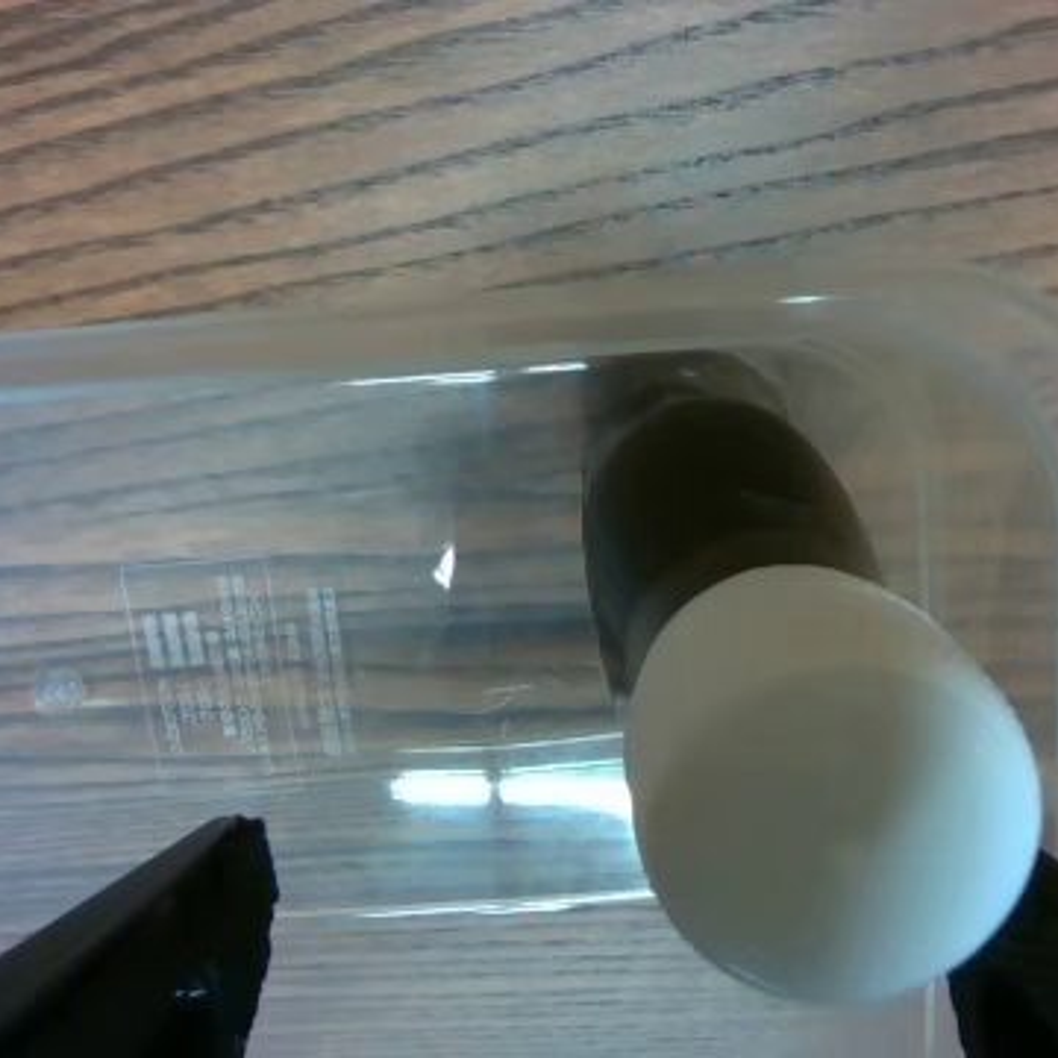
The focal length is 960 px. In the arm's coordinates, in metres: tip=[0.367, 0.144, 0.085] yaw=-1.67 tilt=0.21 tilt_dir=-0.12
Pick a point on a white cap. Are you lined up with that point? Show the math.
White cap: at (830, 768)
Where the gripper would land: (591, 602)
Gap right in the picture ≈ 0.017 m
Gap up in the picture ≈ 0.024 m, ignoring height (the point only appears below the landing spot because of the viewpoint)
Picture right, in the arm's axes = (cos(yaw), sin(yaw)) = (cos(-1.67), sin(-1.67)) = (-0.099, -0.995)
Picture up, in the arm's axes = (-sin(yaw), cos(yaw)) = (0.995, -0.099)
Move = gap right × picture right + gap up × picture up = 0.017 × (-0.099, -0.995) + 0.024 × (0.995, -0.099) = (0.022, -0.019) m
Goal = tip + move = (0.367, 0.144) + (0.022, -0.019) = (0.389, 0.125) m
Distance to move = √(0.022² + (-0.019)²) = 0.029 m
Lined up (within 0.02 m)? 0.029 ≥ 0.02, so no
